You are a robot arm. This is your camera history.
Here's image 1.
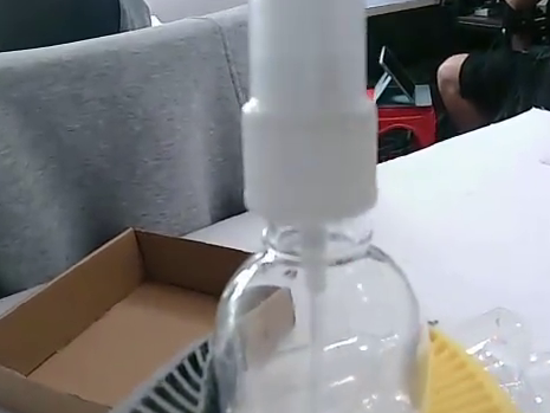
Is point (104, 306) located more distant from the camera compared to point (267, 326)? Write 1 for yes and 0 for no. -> 1
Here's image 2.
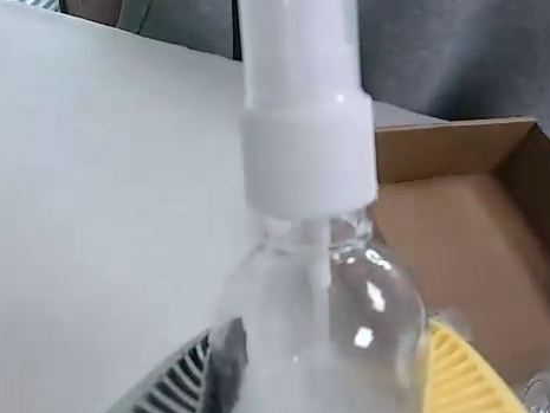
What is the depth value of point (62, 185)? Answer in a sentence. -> Measured from the camera, point (62, 185) is 317 mm away.
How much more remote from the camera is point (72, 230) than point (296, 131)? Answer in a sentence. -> The depth of point (72, 230) exceeds that of point (296, 131) by 212 mm.
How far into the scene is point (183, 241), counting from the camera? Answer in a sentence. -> The camera is separated from point (183, 241) by 303 mm.
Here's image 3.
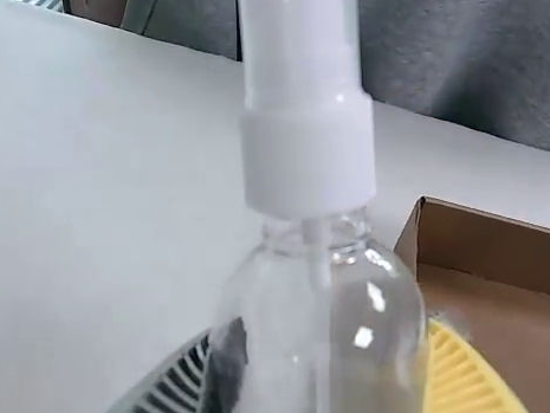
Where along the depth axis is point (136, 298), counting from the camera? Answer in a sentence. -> Seen from the camera, point (136, 298) lies at a depth of 278 mm.
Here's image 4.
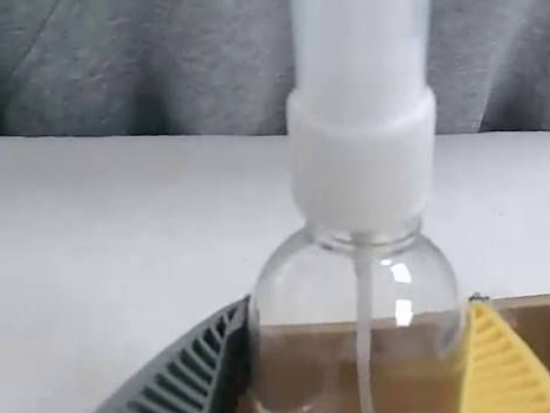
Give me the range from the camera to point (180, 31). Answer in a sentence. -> Relative to the camera, point (180, 31) sits at a depth of 301 mm.
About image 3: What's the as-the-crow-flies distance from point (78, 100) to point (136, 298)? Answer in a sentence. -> The estimated distance from point (136, 298) to point (78, 100) is 164 mm.
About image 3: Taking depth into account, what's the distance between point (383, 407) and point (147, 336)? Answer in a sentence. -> The estimated distance from point (147, 336) to point (383, 407) is 188 mm.
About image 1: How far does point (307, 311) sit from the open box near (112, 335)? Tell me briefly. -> Straight-line distance, the open box near (112, 335) to point (307, 311): 341 mm.
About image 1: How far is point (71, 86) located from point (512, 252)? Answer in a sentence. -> Point (512, 252) lies at a distance from point (71, 86) of about 387 mm.
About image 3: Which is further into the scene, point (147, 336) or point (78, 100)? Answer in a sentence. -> From the camera's viewpoint, the farther of point (147, 336) and point (78, 100) is point (78, 100).
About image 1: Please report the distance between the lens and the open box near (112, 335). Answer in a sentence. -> The z-distance from the camera to the open box near (112, 335) is 429 mm.
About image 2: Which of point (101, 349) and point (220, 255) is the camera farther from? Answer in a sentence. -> As for point (101, 349) and point (220, 255), the farther away is point (220, 255).
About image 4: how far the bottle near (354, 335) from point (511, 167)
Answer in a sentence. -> The distance separating the bottle near (354, 335) and point (511, 167) is roughly 260 mm.
